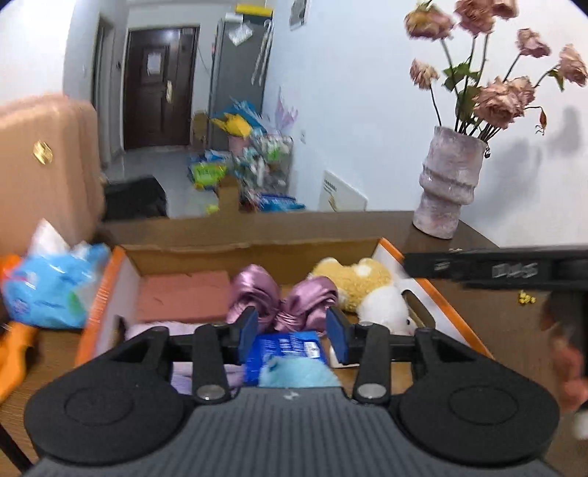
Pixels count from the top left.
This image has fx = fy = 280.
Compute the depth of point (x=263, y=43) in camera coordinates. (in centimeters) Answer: about 228.0 centimeters
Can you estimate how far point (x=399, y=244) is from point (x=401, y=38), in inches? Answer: about 36.1 inches
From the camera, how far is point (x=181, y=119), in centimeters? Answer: about 391.7 centimeters
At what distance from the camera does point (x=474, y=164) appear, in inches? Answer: about 18.2 inches
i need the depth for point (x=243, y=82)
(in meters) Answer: about 2.472 meters
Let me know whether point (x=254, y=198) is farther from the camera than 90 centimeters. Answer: yes
